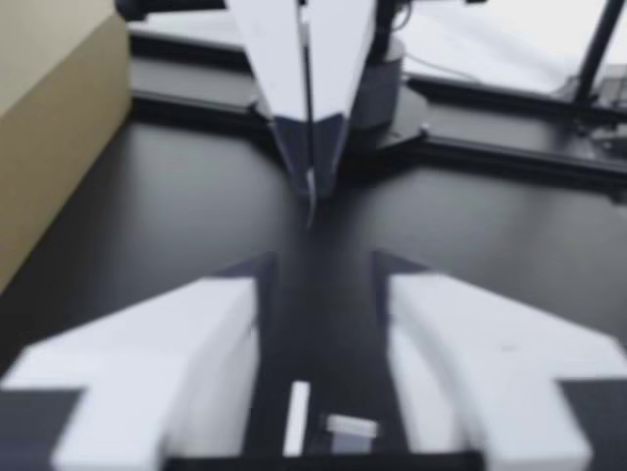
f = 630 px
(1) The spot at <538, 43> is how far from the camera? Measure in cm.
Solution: 88.5
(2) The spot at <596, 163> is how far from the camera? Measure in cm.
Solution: 68.1
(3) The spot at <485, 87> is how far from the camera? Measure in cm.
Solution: 80.1
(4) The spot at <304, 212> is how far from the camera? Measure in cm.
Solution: 56.5
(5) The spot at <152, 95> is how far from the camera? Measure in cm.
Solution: 65.3
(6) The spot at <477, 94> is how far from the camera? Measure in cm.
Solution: 79.8
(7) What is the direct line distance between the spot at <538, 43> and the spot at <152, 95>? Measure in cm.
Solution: 54.8
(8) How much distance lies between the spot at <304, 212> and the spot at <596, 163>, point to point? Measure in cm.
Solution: 33.8
